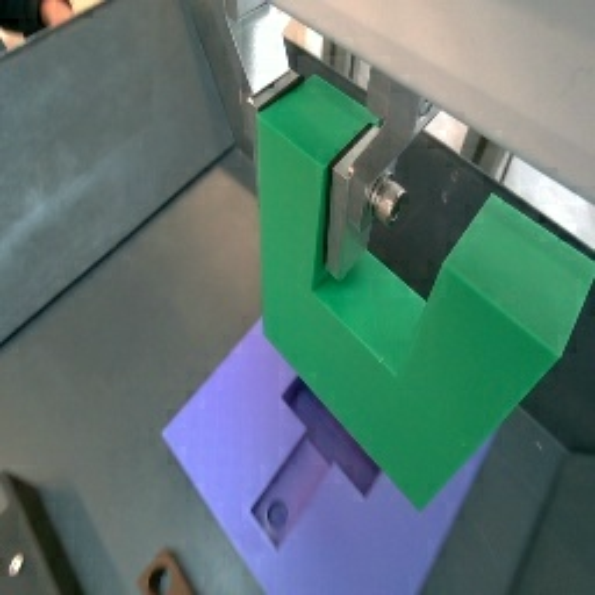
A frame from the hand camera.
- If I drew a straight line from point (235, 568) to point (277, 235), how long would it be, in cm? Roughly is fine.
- My estimate is 29 cm.
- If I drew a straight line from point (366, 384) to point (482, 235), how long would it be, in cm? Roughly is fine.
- My estimate is 7 cm.
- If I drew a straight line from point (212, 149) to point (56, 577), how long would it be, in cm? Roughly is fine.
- My estimate is 44 cm.
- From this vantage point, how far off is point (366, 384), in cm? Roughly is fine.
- It's 15 cm away.
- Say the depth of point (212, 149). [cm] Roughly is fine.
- Close to 56 cm.
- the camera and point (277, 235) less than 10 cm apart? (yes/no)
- No.
